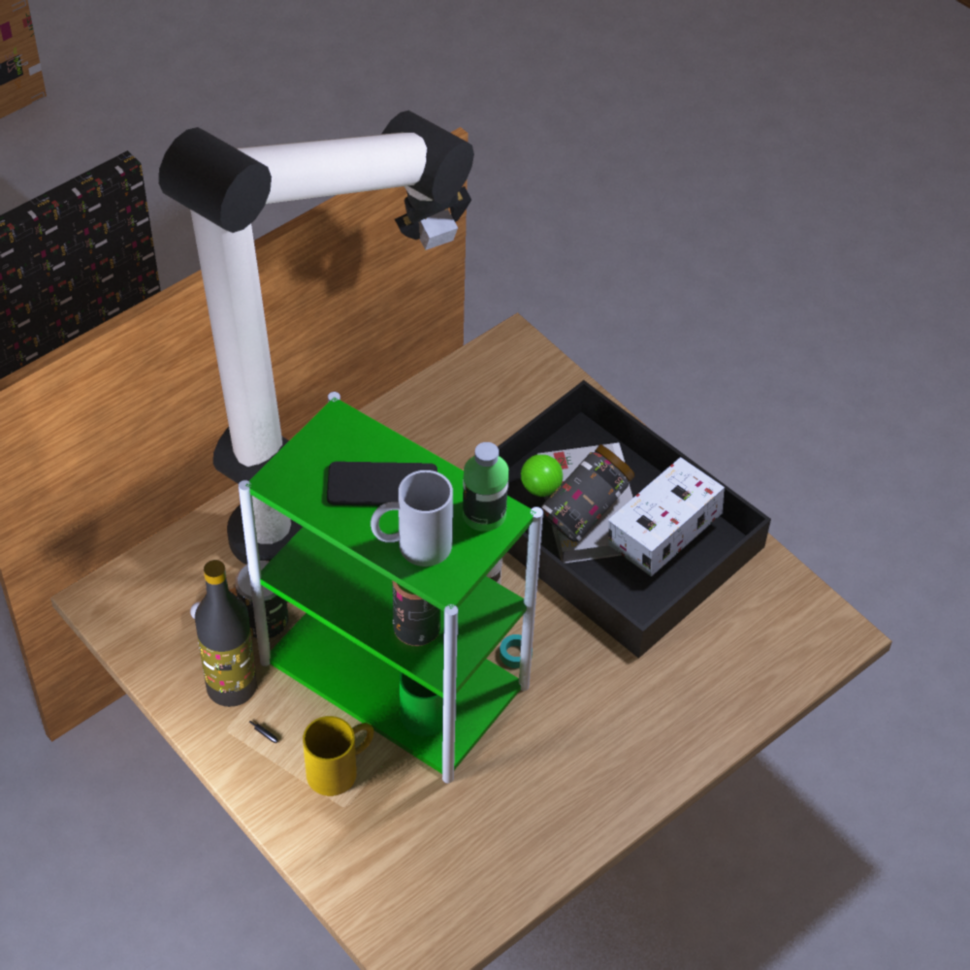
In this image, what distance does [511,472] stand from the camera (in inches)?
125.73

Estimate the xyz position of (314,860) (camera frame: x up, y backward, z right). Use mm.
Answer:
(-529, -2762, -240)

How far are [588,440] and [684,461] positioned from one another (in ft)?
0.701

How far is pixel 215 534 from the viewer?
3107 mm

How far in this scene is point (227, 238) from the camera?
8.218ft

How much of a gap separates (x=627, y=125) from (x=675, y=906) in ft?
6.606

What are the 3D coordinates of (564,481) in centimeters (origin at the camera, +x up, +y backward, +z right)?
(0.5, -304.5, 12.3)

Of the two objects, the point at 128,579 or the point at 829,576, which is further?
the point at 829,576

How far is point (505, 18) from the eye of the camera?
4.889 meters

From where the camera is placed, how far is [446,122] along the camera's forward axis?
15.253 feet

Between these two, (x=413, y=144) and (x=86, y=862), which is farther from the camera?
(x=86, y=862)

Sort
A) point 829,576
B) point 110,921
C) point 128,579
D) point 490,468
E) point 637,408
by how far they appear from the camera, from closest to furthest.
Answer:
point 490,468
point 128,579
point 110,921
point 829,576
point 637,408

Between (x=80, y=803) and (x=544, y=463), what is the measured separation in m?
1.109

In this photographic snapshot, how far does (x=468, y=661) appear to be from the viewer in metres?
2.708

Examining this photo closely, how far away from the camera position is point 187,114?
4644 mm

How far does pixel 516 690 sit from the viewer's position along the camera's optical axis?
292.7 centimetres

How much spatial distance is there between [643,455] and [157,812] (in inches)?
43.25
